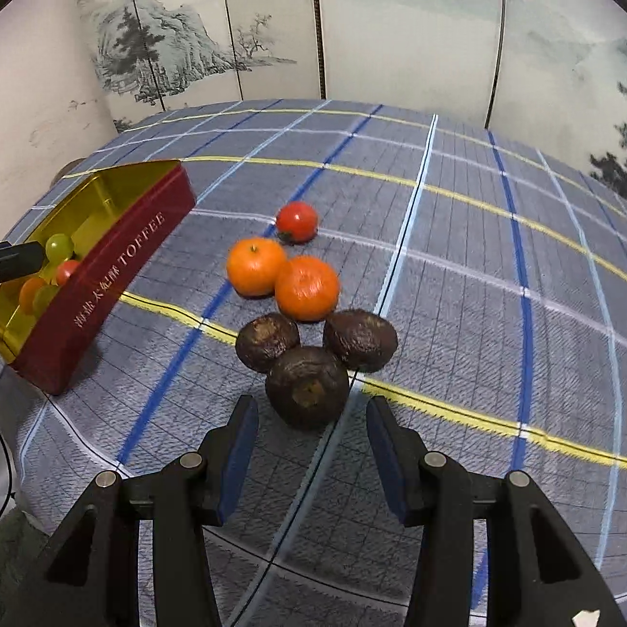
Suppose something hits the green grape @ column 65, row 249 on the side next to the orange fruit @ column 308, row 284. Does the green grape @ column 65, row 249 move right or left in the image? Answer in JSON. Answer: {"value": "left"}
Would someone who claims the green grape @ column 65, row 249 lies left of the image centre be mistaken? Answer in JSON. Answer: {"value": "no"}
